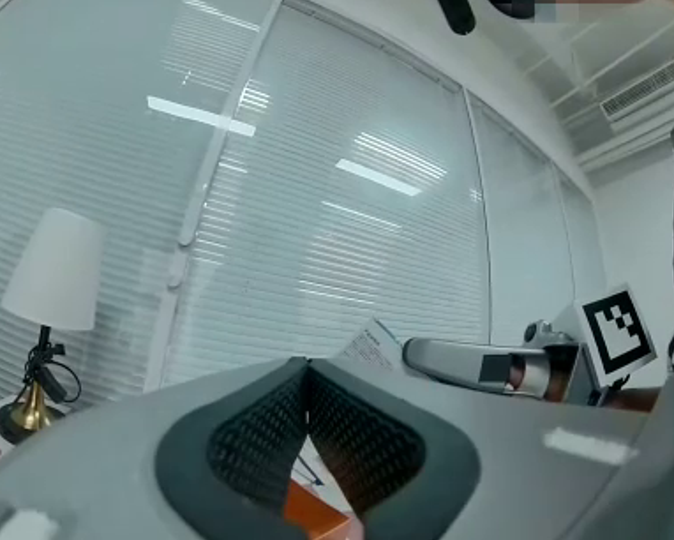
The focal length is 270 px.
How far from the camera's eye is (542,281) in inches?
51.50

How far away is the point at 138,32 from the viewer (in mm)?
485

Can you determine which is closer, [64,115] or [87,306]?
[87,306]

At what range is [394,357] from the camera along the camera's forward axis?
187 millimetres

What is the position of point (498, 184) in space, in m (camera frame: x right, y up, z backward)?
(0.821, 0.404, -1.209)

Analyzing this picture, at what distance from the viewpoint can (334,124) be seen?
78.5 centimetres

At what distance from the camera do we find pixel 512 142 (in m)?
1.420

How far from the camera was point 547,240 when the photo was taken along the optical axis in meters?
1.420

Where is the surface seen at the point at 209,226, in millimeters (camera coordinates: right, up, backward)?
(-299, 97, -572)

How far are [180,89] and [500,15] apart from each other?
2609mm

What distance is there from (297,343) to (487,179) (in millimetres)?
1144

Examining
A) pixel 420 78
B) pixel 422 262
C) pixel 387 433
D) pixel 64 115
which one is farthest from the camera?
pixel 420 78

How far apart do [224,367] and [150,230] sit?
357 millimetres

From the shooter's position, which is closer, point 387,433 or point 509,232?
point 387,433

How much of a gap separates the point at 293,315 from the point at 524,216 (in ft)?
4.472

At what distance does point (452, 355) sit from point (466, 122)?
141.4cm

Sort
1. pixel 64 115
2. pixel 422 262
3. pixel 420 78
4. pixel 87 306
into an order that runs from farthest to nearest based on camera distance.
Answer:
pixel 420 78 → pixel 422 262 → pixel 64 115 → pixel 87 306

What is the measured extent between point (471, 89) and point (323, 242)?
1.385m

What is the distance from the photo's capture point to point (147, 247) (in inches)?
19.76

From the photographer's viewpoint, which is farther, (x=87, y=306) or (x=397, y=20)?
(x=397, y=20)

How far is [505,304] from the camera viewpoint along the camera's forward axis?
108.5 centimetres

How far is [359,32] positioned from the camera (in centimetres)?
94.0

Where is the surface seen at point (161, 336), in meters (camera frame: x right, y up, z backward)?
(-0.369, -0.153, -0.496)
